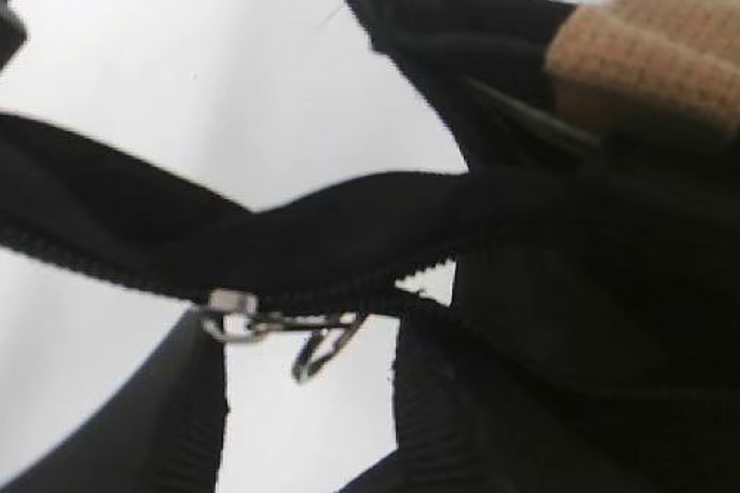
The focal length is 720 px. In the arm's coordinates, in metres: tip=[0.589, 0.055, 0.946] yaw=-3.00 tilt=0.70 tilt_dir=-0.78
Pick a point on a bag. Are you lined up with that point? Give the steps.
Bag: pixel (550, 436)
Where the gripper would land if lowered vertically: (507, 321)
Error right in the image ≈ 0.042 m
Error up in the image ≈ -0.004 m
Image right, in the arm's axes = (cos(yaw), sin(yaw)) = (cos(-3.00), sin(-3.00)) = (-0.990, -0.141)
Image up, in the arm's axes = (-sin(yaw), cos(yaw)) = (0.141, -0.990)
Move = error right × image right + error up × image up = 0.042 × (-0.990, -0.141) + (-0.004) × (0.141, -0.990) = (-0.042, -0.002) m
Goal = tip + move = (0.589, 0.055) + (-0.042, -0.002) = (0.547, 0.053) m
Distance to move = √((-0.042)² + (-0.002)²) = 0.042 m
Lined up (within 0.02 m)? 0.042 ≥ 0.02, so no
